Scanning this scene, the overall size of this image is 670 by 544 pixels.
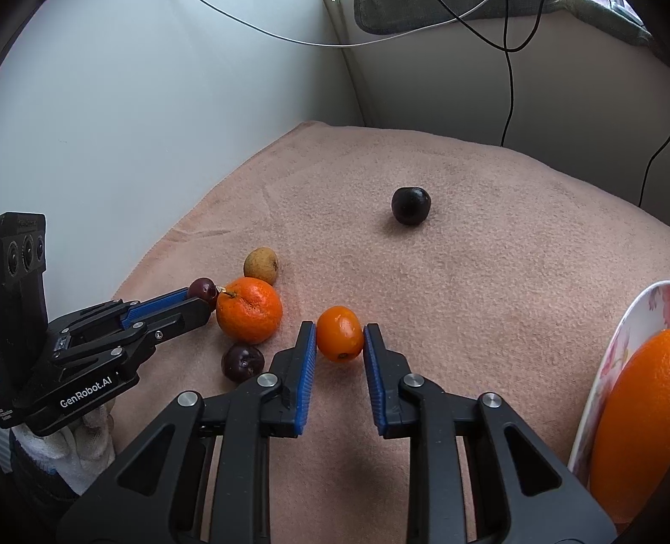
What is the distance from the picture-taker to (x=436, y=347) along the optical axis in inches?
4.73

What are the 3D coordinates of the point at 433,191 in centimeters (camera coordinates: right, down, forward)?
(7.6, -6.2, 18.5)

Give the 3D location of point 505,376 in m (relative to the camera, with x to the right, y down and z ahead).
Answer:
(0.082, 0.051, 0.099)

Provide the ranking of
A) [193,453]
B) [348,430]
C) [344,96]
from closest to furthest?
1. [193,453]
2. [348,430]
3. [344,96]

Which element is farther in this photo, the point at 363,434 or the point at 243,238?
the point at 243,238

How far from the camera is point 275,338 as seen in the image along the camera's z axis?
0.15 m

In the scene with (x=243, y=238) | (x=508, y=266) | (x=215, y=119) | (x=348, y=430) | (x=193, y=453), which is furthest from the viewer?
(x=215, y=119)

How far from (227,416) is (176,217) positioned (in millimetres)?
273

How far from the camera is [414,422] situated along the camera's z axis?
6.6cm

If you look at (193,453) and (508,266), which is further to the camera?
(508,266)

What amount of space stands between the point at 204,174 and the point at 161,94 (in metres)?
0.12

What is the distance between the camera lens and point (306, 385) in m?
0.08

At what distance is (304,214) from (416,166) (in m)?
0.10

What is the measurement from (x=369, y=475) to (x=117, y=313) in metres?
0.18

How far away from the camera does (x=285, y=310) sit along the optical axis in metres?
0.16

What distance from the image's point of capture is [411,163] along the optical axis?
211mm

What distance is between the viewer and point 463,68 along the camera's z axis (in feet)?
0.77

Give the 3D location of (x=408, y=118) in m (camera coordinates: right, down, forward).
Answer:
(0.122, -0.254, 0.366)

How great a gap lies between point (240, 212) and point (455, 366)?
0.23 meters

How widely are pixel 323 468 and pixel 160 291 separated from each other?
21.2 centimetres

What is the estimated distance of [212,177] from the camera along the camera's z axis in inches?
10.96

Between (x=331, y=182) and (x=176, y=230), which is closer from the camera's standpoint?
(x=331, y=182)

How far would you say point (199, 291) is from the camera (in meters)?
0.16
